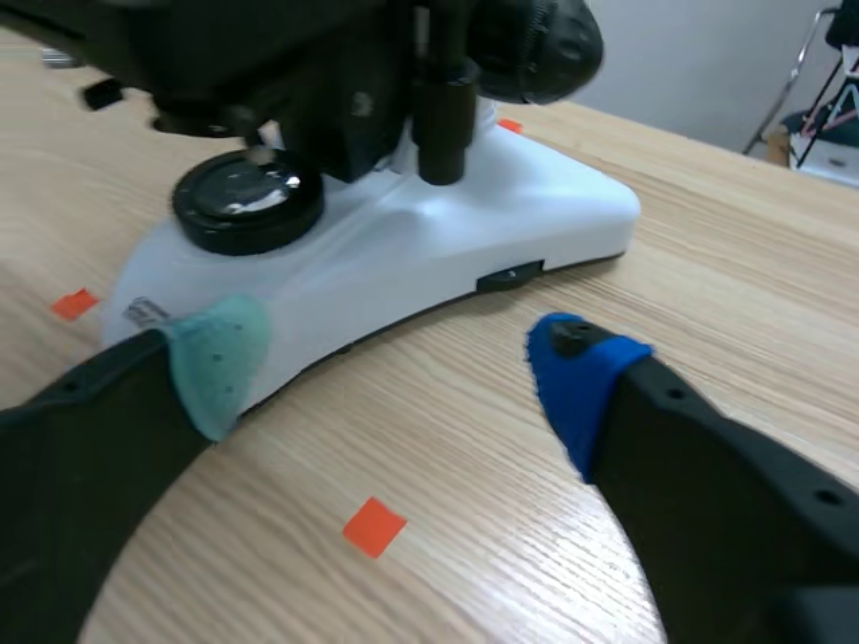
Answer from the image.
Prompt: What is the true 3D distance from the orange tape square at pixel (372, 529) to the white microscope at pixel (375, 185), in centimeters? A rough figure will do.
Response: approximately 16 centimetres

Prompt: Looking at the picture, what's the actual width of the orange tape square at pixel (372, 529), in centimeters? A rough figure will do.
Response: approximately 2 centimetres

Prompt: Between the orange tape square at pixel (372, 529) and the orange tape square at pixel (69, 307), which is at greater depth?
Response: the orange tape square at pixel (69, 307)

